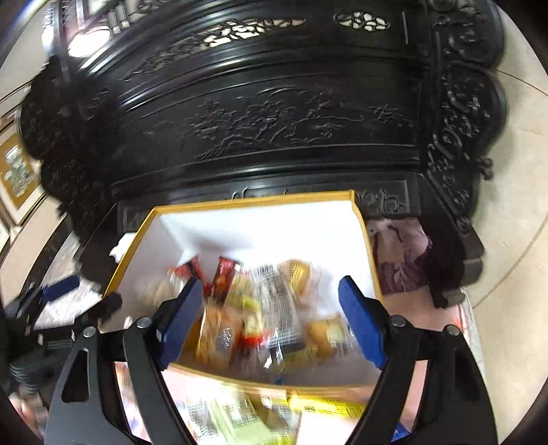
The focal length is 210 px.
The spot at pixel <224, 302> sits 11.4 inches from the camera.
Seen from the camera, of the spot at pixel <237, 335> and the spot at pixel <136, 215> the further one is the spot at pixel <136, 215>.
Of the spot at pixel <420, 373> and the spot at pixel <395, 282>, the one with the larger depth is the spot at pixel <395, 282>.
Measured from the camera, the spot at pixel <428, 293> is 9.8 inches away.
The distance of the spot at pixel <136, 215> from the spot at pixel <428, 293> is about 22.4 inches.
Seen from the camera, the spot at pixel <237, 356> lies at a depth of 9.0 inches.
